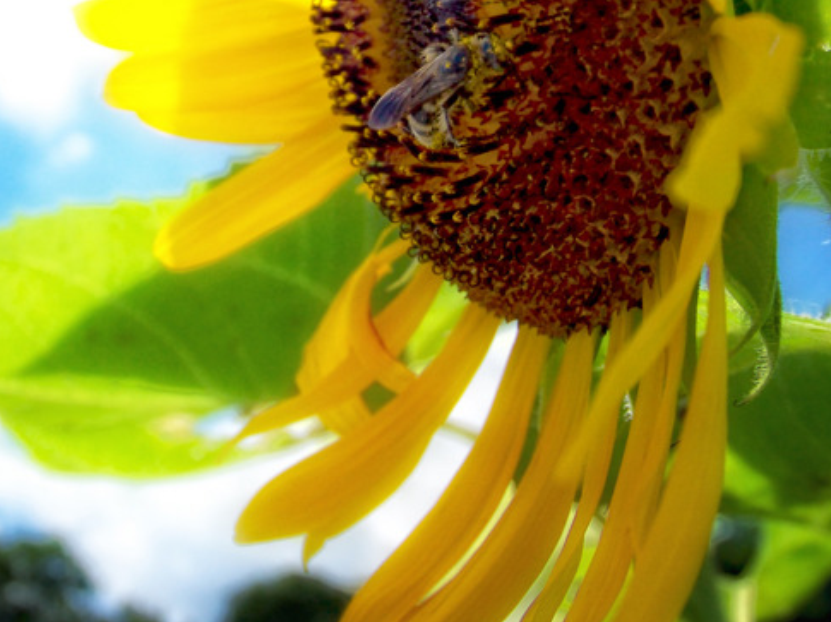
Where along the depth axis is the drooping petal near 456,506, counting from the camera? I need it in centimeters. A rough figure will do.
Close to 18 centimetres.
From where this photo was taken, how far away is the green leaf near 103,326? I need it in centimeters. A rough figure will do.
The depth is 22 centimetres.
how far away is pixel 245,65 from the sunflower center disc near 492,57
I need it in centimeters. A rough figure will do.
That's roughly 5 centimetres.
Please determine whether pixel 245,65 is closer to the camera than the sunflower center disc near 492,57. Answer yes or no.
no
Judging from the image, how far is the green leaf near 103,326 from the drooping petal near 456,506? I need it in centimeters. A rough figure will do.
I'd say 6 centimetres.
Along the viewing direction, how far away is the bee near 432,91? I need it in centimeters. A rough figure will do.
It's about 16 centimetres away.
